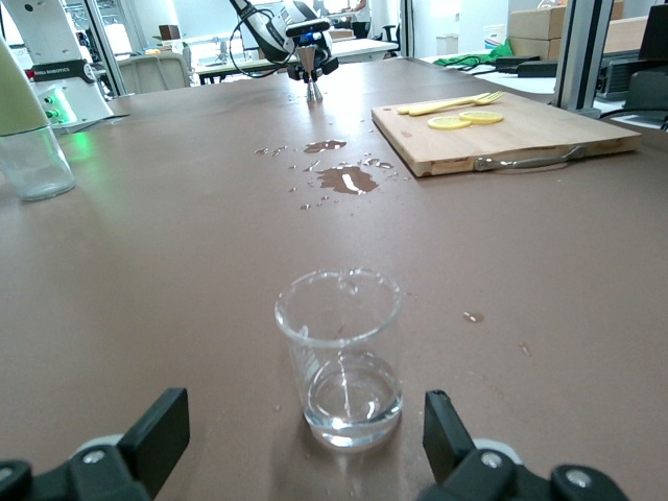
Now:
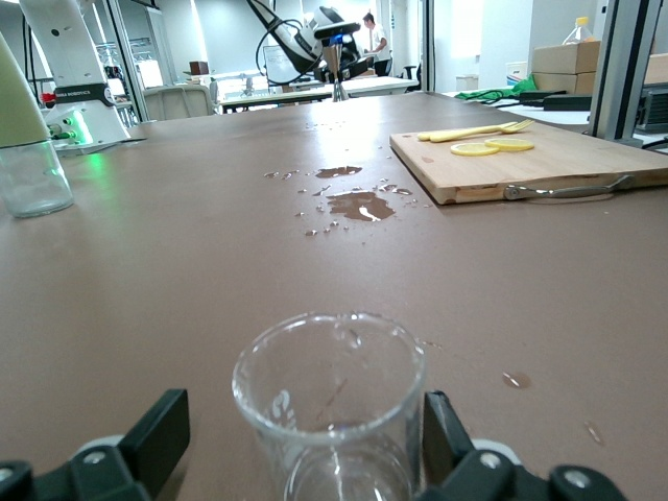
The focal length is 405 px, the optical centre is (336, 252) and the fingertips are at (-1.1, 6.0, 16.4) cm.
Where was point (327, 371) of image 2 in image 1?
[334, 313]
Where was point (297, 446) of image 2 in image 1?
[315, 364]
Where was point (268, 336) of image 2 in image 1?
[294, 286]
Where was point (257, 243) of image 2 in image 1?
[258, 218]
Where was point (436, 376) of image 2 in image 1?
[414, 317]
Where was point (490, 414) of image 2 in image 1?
[452, 342]
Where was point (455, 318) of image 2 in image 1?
[429, 274]
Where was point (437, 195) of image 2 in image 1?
[415, 168]
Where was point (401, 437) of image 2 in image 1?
[388, 359]
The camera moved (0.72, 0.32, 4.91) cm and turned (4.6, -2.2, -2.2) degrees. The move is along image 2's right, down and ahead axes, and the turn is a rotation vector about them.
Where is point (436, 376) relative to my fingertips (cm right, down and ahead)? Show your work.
In image 1: (414, 317)
Lens distortion: small
Corrected for the turn = (414, 317) rotated by (-4.6, 2.2, 2.2) degrees = (428, 355)
Disparity in y = 355 - 376 = -21 px
Pixels from centre = 355 - 252 = 103 px
Depth = (focal length * move down - pixels from centre * move ahead) / disparity = (405 * 0.32 - 103 * 4.91) / (-21) = (129.6 - 505.73) / (-21) = -376.13 / (-21) = 17.9 cm
Right of the camera = (x - centre x) * depth / focal length = (436 - 336) * 17.9 / 405 = 4.4 cm
Down from the camera = (y - centre y) * depth / focal length = (376 - 252) * 17.9 / 405 = 5.5 cm
Offset = (right, down, depth) - fingertips = (4.4, 5.5, 17.9) - (-1.1, 6.0, 16.4) = (5.5, -0.5, 1.5) cm
Is that point where the fingertips would close? no
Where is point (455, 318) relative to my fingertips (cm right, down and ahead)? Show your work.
In image 1: (429, 274)
Lens distortion: small, but the point shifts too little to triangulate reliably
Depth by eye ≈ 21.4 cm
Right of the camera = (x - centre x) * depth / focal length = (455 - 336) * 21.4 / 405 = 6.3 cm
Down from the camera = (y - centre y) * depth / focal length = (318 - 252) * 21.4 / 405 = 3.5 cm
Offset = (right, down, depth) - fingertips = (6.3, 3.5, 21.4) - (-1.1, 6.0, 16.4) = (7.4, -2.5, 5.0) cm
Is that point where the fingertips would close? no
